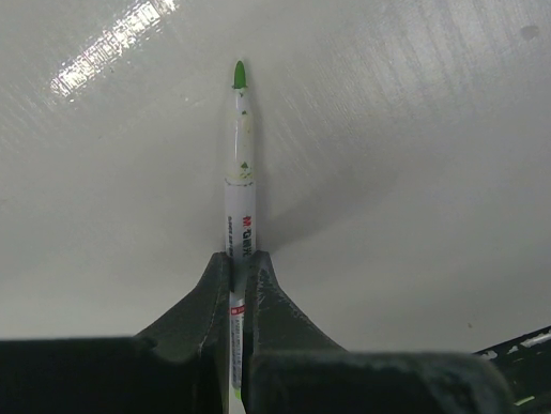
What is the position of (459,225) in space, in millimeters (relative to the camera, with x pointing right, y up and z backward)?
(65, -6, -148)

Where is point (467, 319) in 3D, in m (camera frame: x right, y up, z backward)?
(0.080, -0.047, -0.177)

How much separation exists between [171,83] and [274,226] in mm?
59

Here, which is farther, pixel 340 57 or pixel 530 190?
pixel 530 190

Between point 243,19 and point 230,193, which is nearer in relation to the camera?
point 243,19

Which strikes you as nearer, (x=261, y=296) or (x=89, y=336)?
(x=261, y=296)

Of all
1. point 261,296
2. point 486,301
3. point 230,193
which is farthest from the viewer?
point 486,301

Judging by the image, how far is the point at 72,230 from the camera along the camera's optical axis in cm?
14.7

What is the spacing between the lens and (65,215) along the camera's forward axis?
14.3 centimetres

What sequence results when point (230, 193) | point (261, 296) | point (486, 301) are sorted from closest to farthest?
point (261, 296)
point (230, 193)
point (486, 301)

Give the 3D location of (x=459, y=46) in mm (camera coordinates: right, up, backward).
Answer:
(51, 44, -113)

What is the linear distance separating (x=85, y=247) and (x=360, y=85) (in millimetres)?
112

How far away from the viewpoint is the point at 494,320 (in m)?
0.177

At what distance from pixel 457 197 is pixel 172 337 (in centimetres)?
10.6

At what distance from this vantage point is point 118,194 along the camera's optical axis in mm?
139

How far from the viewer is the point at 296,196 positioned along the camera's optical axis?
141 millimetres

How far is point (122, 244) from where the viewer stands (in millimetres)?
151

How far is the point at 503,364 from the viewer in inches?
7.54

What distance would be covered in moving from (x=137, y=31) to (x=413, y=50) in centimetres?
7.6

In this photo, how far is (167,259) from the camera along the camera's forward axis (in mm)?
156

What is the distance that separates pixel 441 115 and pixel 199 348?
0.097 metres

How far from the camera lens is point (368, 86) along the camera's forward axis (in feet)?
0.391

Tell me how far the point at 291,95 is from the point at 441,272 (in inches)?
3.61
